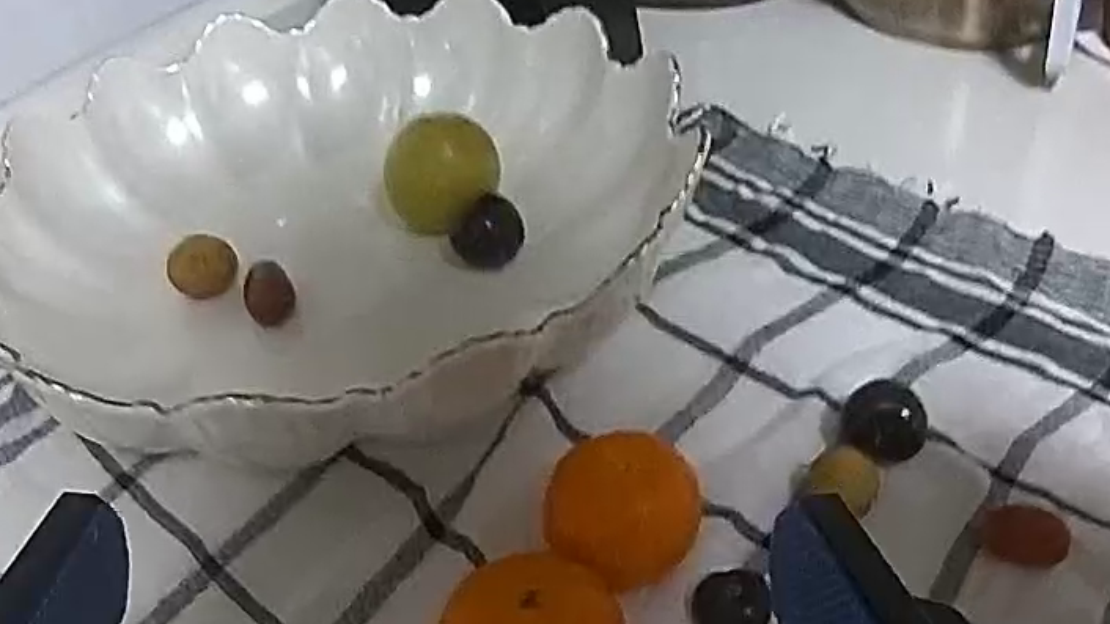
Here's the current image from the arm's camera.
The breadth of the green fruit at 445,161 is about 1.9 inches.
The vector from the white scalloped bowl at 263,139 to the green fruit at 445,161 has a length of 4.6 inches.
